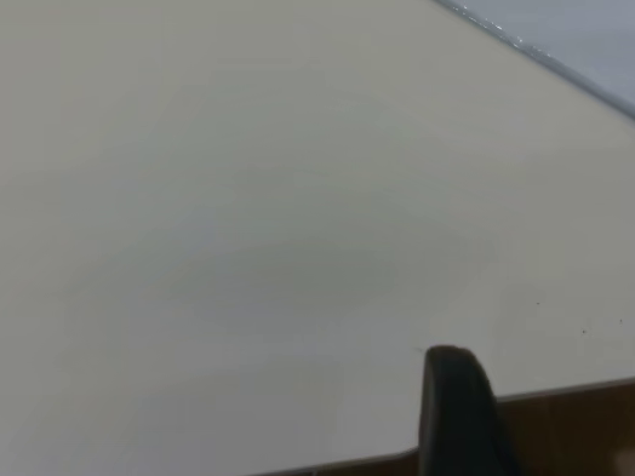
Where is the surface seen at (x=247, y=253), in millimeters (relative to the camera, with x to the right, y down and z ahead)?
(-48, 11, 509)

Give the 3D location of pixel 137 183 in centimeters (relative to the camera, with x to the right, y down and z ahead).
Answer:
(-12.9, -3.9, 53.2)

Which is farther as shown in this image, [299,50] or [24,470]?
[299,50]

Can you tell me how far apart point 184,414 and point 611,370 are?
26.8 centimetres

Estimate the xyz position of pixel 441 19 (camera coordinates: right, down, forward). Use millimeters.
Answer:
(98, -174, 593)

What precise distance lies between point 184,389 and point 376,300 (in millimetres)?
136

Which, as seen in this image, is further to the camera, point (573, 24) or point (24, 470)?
point (573, 24)

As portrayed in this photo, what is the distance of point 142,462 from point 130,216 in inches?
6.63

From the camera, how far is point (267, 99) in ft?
1.842

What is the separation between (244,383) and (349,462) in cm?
8.1

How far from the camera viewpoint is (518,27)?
58.7 cm

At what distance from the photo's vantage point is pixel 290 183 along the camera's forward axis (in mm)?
531

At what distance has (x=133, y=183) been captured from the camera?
0.532 m

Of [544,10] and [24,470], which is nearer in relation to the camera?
[24,470]

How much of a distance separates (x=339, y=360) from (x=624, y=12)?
1.179 ft

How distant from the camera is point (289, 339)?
483 millimetres

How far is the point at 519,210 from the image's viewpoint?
0.522m

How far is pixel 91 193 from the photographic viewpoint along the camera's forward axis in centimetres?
52.8

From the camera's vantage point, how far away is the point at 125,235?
51.5 centimetres

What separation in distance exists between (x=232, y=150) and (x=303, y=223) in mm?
80

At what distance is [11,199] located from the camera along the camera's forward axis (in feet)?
1.727
